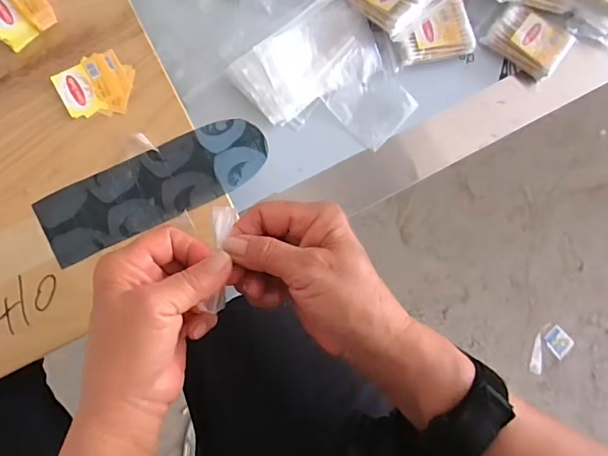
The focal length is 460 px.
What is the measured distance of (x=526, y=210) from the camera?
3.322ft

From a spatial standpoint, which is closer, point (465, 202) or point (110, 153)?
point (110, 153)

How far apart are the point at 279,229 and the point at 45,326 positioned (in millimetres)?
210

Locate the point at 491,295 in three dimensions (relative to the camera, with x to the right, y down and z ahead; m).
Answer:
(0.364, 0.131, 0.979)

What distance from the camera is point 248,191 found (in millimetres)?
432

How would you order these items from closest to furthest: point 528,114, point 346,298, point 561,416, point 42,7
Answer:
point 346,298 → point 42,7 → point 528,114 → point 561,416

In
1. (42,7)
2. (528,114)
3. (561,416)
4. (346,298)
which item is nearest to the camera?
(346,298)

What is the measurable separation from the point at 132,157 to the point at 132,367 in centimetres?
19.5

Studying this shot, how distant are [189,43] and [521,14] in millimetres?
328

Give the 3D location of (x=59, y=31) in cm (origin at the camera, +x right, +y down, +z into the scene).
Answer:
(-20.9, -16.8, 36.4)

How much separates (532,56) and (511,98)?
0.04 metres

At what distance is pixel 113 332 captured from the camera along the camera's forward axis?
23.2 cm

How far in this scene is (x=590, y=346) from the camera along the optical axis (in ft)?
3.28

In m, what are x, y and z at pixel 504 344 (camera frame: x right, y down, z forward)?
(0.382, 0.225, 0.971)

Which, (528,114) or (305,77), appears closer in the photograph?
(305,77)

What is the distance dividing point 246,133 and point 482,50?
262 mm

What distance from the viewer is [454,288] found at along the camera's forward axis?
96.8 cm

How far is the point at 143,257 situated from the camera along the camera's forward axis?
26.3 centimetres

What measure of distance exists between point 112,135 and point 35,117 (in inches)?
2.54

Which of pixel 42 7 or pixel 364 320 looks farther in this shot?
pixel 42 7

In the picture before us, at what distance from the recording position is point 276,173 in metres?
0.44

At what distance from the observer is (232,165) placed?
0.38m

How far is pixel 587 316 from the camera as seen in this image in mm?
1004
